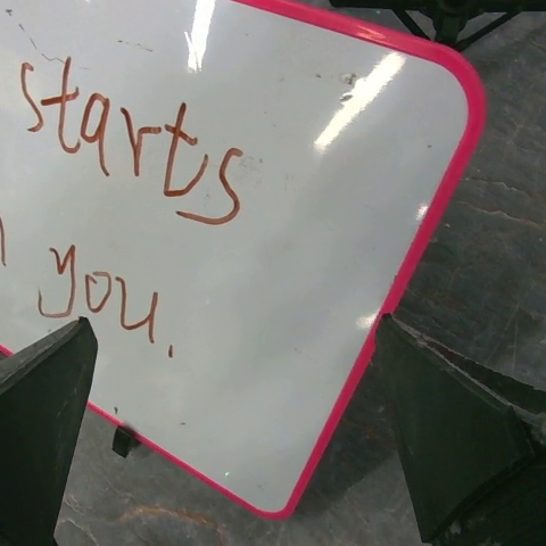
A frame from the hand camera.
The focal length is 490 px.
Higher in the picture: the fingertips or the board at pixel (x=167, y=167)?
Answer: the board at pixel (x=167, y=167)
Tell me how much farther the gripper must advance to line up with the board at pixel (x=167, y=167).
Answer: 11.5 centimetres
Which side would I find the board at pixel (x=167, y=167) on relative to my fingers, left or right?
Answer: left
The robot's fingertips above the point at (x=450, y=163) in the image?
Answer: no
